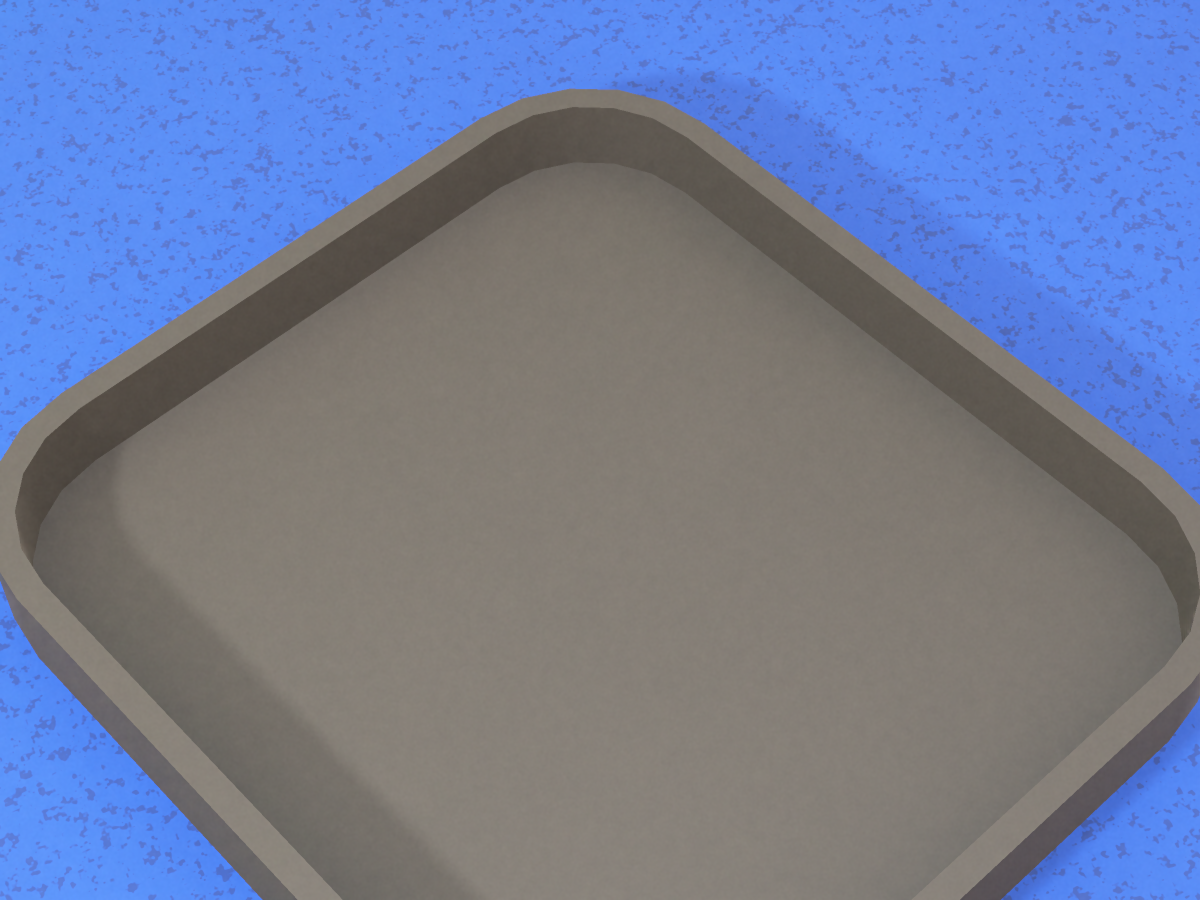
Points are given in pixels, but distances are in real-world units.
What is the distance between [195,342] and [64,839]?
96mm

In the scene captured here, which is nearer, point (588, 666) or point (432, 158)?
point (588, 666)

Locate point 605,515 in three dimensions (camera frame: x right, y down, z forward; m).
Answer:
(0.001, 0.012, 0.430)

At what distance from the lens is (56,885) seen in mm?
390

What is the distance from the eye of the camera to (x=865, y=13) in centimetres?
51.2

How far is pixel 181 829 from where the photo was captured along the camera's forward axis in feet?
1.299

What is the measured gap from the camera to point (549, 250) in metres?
0.468

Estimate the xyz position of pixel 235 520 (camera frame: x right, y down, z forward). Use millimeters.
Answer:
(-66, 13, 430)

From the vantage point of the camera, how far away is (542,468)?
0.436 metres

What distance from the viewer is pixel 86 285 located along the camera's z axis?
0.467 meters

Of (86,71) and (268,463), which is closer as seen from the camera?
(268,463)

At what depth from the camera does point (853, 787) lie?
0.397 meters

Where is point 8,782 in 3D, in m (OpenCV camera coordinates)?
(-0.100, 0.056, 0.401)

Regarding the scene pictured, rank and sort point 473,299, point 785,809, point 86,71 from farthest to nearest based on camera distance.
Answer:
point 86,71 > point 473,299 > point 785,809

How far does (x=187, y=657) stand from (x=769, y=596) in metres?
0.103

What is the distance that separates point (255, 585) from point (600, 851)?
8.1cm

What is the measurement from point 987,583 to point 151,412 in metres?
0.157

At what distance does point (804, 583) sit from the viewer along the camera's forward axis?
1.381 feet

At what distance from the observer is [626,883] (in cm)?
38.6

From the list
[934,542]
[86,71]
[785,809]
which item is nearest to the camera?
[785,809]

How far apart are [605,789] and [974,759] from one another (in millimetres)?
63

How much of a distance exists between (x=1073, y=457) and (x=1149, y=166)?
0.289ft
